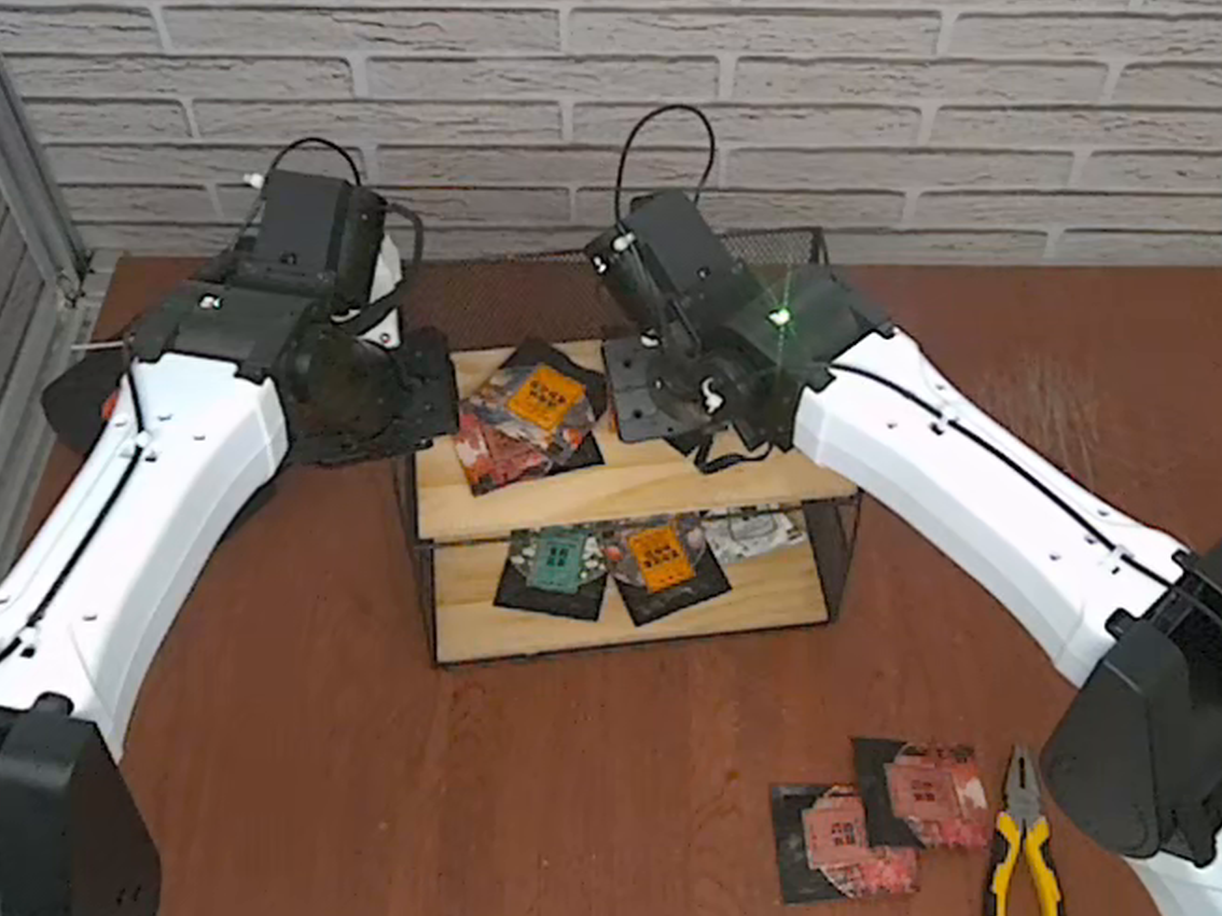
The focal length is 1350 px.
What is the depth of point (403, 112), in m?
1.145
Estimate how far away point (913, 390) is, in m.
0.620
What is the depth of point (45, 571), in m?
0.501
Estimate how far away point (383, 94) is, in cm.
112.4
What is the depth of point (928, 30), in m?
1.084
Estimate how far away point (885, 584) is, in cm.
102.6
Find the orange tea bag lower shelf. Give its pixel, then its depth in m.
(661, 566), 1.003 m
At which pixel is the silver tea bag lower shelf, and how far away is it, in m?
(741, 532), 1.026 m
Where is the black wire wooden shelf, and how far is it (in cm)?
(536, 528), 86.3 cm
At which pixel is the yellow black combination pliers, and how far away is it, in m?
(1013, 846), 0.881 m
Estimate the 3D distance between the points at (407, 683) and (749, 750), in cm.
24.8
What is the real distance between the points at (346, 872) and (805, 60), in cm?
70.6
